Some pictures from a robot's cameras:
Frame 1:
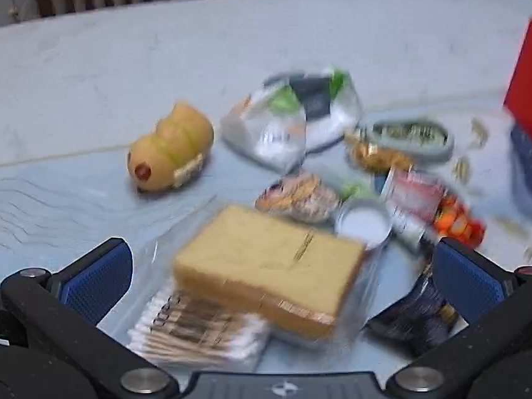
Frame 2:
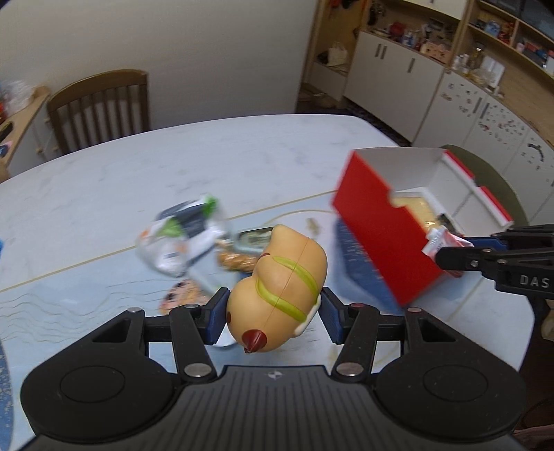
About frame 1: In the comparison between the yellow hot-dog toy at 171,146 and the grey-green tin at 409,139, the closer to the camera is the yellow hot-dog toy.
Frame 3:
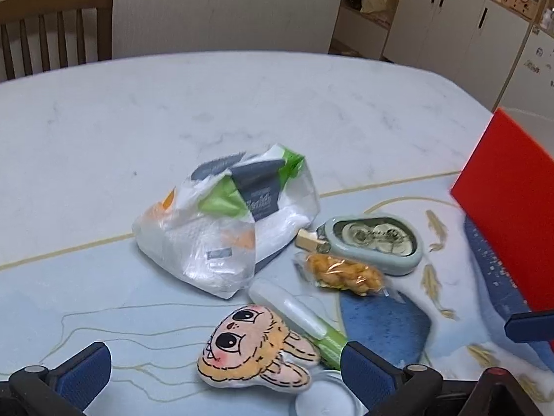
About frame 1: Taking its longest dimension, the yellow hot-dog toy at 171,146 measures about 79 millimetres.
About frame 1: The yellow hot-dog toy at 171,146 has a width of 48 millimetres.
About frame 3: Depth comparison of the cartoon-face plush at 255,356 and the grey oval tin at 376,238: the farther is the grey oval tin.
